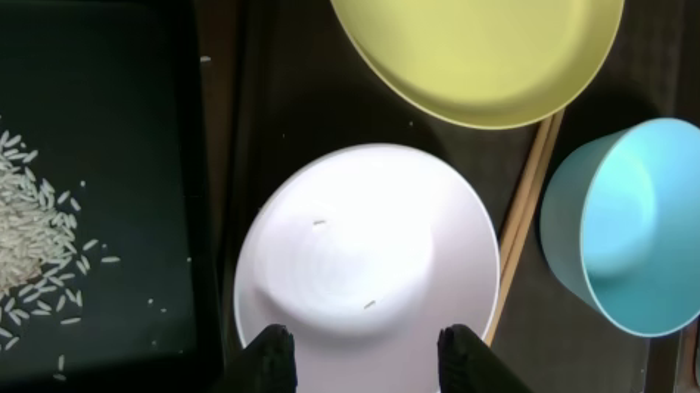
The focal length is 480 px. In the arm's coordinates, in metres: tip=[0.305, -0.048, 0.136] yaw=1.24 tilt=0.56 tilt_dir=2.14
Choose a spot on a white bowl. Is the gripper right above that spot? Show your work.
White bowl: at (367, 270)
Where the gripper would land: (261, 253)
Gap right in the image ≈ 0.057 m
Gap up in the image ≈ -0.016 m
Image right, in the arm's axes = (cos(yaw), sin(yaw)) = (cos(1.24), sin(1.24)) = (0.325, 0.946)
Image up, in the arm's axes = (-sin(yaw), cos(yaw)) = (-0.946, 0.325)
Move = gap right · image right + gap up · image up = 0.057 · (0.325, 0.946) + (-0.016) · (-0.946, 0.325) = (0.034, 0.049) m
Goal = tip + move = (0.305, -0.048) + (0.034, 0.049) = (0.339, 0.001) m
Length of the move = √(0.034² + 0.049²) = 0.060 m
Lined up (within 0.02 m)? 0.060 ≥ 0.02, so no
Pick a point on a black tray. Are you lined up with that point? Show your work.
Black tray: at (600, 373)
Where the gripper would land: (261, 253)
Gap right in the image ≈ 0.221 m
Gap up in the image ≈ -0.095 m
Image right, in the arm's axes = (cos(yaw), sin(yaw)) = (cos(1.24), sin(1.24)) = (0.325, 0.946)
Image up, in the arm's axes = (-sin(yaw), cos(yaw)) = (-0.946, 0.325)
Move = gap right · image right + gap up · image up = 0.221 · (0.325, 0.946) + (-0.095) · (-0.946, 0.325) = (0.162, 0.178) m
Goal = tip + move = (0.305, -0.048) + (0.162, 0.178) = (0.467, 0.130) m
Length of the move = √(0.162² + 0.178²) = 0.241 m
Lined up (within 0.02 m)? 0.241 ≥ 0.02, so no
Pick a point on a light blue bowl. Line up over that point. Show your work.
Light blue bowl: at (640, 202)
Where the gripper would land: (261, 253)
Gap right in the image ≈ 0.241 m
Gap up in the image ≈ 0.015 m
Image right, in the arm's axes = (cos(yaw), sin(yaw)) = (cos(1.24), sin(1.24)) = (0.325, 0.946)
Image up, in the arm's axes = (-sin(yaw), cos(yaw)) = (-0.946, 0.325)
Move = gap right · image right + gap up · image up = 0.241 · (0.325, 0.946) + 0.015 · (-0.946, 0.325) = (0.064, 0.233) m
Goal = tip + move = (0.305, -0.048) + (0.064, 0.233) = (0.369, 0.185) m
Length of the move = √(0.064² + 0.233²) = 0.242 m
Lined up before the move (within 0.02 m)? 0.242 ≥ 0.02, so no
